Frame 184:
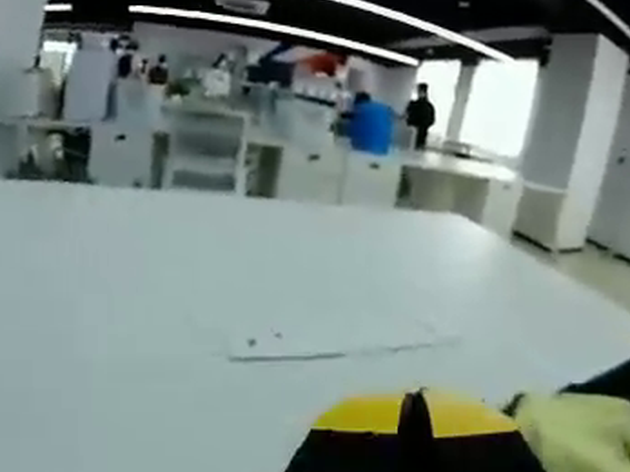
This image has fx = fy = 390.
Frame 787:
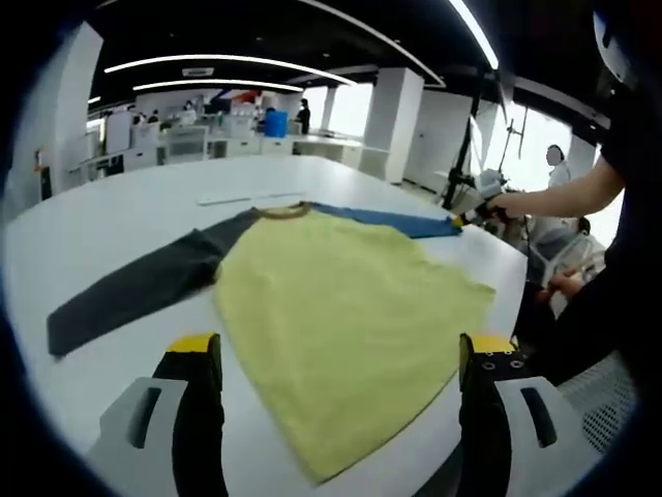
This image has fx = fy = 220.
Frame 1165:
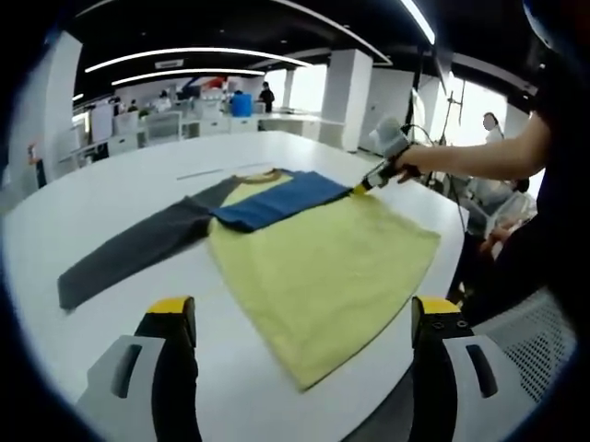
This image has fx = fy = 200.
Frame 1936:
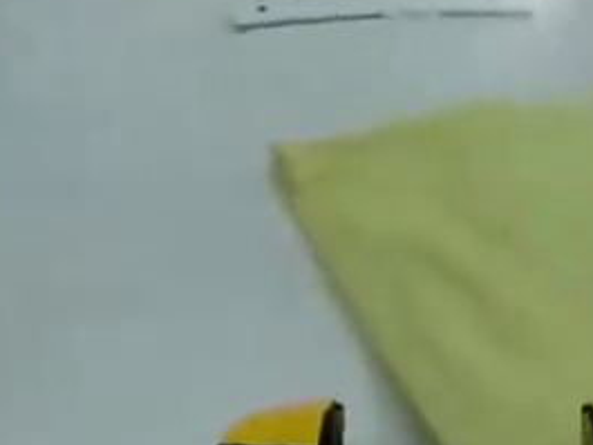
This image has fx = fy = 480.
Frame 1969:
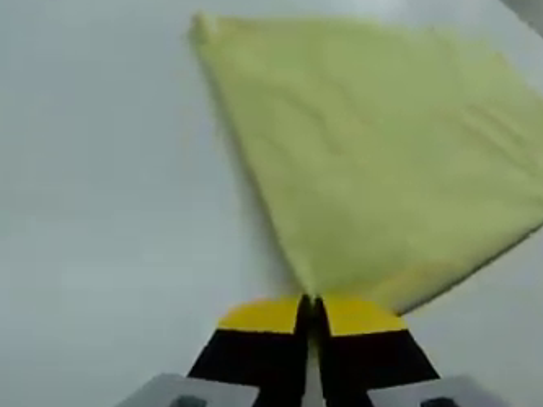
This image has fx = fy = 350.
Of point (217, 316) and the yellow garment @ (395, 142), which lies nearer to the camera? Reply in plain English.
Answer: Of point (217, 316) and the yellow garment @ (395, 142), nearest the camera position is point (217, 316).
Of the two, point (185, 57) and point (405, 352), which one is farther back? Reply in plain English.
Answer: Of the two, point (185, 57) and point (405, 352), the farther is point (185, 57).
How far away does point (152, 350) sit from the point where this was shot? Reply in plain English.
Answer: The depth of point (152, 350) is 0.11m.
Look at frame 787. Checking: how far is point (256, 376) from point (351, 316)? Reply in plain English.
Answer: The straight-line distance between point (256, 376) and point (351, 316) is 0.12m.
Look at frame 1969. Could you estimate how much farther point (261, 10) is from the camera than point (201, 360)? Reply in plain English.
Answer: From the viewpoint, point (261, 10) is farther than point (201, 360) by approximately 0.16m.
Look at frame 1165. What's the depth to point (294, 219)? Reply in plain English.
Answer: From where the picture was taken, point (294, 219) is about 0.33m away.
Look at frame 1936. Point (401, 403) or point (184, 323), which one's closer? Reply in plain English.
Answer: Looking at point (184, 323) and point (401, 403), what sits nearer the lens is point (401, 403).
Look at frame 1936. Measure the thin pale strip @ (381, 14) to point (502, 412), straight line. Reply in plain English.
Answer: From the thin pale strip @ (381, 14) to point (502, 412) it is 0.33m.
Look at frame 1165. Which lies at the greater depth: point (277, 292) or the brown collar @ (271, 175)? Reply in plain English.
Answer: Of the pair point (277, 292) and the brown collar @ (271, 175), the one farther out is the brown collar @ (271, 175).
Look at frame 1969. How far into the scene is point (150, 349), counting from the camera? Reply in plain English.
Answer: Looking through the camera, point (150, 349) is about 0.11m away.
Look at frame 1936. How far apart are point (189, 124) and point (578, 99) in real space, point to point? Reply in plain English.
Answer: The actual distance between point (189, 124) and point (578, 99) is close to 0.25m.
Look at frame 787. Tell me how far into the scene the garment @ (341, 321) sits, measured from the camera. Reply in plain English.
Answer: The distance from the camera to the garment @ (341, 321) is 0.23m.
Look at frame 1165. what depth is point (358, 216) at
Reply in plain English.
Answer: The image puts point (358, 216) at a depth of 0.37m.
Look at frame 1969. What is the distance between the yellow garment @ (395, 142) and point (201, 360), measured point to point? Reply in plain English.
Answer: In the real scene, the yellow garment @ (395, 142) and point (201, 360) are separated by 0.16m, point to point.
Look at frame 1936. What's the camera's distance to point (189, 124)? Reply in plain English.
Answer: In camera coordinates, point (189, 124) has a depth of 0.26m.
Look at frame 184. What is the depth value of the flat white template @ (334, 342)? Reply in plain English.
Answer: The distance between the lens and the flat white template @ (334, 342) is 0.43m.
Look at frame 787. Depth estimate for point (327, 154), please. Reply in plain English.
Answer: Point (327, 154) appears at a camera distance of 3.16m.
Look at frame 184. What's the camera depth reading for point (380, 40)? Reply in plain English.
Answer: Point (380, 40) lies at roughly 6.17m from the camera.
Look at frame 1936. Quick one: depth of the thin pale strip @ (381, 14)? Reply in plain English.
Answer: Seen from the camera, the thin pale strip @ (381, 14) lies at a depth of 0.37m.
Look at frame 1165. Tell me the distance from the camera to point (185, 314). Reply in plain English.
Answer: The camera depth at point (185, 314) is 0.08m.
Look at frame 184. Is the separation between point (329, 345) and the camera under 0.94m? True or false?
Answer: True
